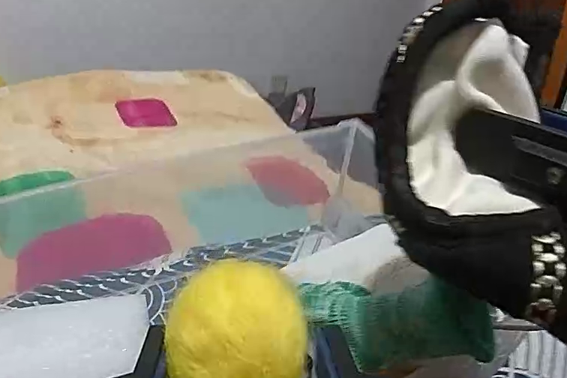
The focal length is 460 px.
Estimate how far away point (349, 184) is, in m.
0.293
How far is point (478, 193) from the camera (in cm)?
11.3
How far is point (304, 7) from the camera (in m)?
1.696
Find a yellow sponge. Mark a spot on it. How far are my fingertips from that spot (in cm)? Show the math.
Where the fingertips would meet: pixel (247, 343), depth ≈ 13.1 cm
Yellow sponge: pixel (236, 336), depth ≈ 9.7 cm
Ahead = object depth - fingertip depth = 9.7 - 13.1 = -3.4 cm
Right of the fingertips ≈ -0.2 cm
Down from the fingertips ≈ -1.0 cm
Total distance = sqrt(ahead^2 + right^2 + down^2) = sqrt((-3.4)^2 + (-0.2)^2 + (-1.0)^2) = 3.5 cm
